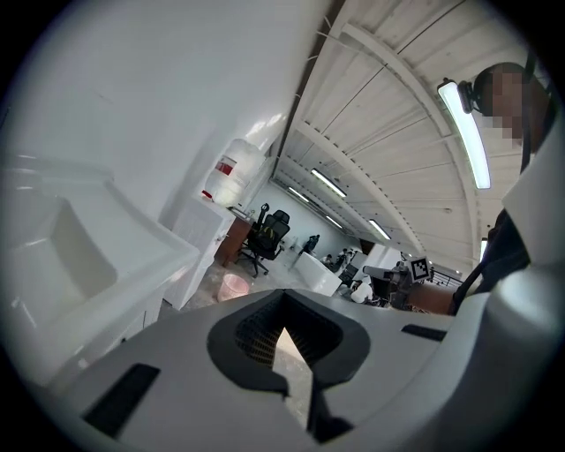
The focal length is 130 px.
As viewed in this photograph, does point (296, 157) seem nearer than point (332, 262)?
Yes

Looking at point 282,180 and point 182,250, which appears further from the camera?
point 282,180

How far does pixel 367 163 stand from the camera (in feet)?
7.507

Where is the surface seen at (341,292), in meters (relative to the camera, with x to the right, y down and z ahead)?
(2.154, 2.426, 4.385)

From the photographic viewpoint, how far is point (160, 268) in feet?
0.715

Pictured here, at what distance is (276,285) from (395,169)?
304.8 cm

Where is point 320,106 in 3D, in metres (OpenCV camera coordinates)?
(0.630, -1.975, 1.707)

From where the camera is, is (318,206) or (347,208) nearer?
(347,208)

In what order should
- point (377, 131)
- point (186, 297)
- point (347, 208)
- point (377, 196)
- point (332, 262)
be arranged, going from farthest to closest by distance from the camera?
point (332, 262), point (347, 208), point (377, 196), point (377, 131), point (186, 297)

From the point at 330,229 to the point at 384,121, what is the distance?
4.327 meters

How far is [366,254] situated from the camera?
5064 millimetres

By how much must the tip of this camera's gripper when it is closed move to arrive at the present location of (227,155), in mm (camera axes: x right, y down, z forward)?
(-358, -505, 648)

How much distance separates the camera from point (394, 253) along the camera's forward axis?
4481 mm

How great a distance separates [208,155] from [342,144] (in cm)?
245.7

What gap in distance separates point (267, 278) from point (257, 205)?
139.85 inches

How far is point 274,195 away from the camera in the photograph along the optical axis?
529.2cm

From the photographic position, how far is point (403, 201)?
2.417 metres

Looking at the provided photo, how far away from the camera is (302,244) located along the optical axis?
17.437 ft

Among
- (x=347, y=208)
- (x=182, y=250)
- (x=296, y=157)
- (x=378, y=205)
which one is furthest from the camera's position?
(x=347, y=208)

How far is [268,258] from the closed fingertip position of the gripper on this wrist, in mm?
2138

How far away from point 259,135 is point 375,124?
5.530 feet

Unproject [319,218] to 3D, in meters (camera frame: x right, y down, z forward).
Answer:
(1.479, -0.329, 5.269)

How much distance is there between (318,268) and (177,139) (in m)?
3.823

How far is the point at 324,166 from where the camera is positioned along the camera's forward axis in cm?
341.2

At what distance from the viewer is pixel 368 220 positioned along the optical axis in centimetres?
453.7

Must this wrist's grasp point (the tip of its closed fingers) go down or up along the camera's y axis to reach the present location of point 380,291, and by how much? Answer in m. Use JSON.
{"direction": "down", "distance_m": 0.157}

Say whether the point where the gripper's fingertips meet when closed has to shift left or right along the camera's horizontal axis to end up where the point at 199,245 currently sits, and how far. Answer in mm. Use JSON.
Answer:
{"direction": "left", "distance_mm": 534}
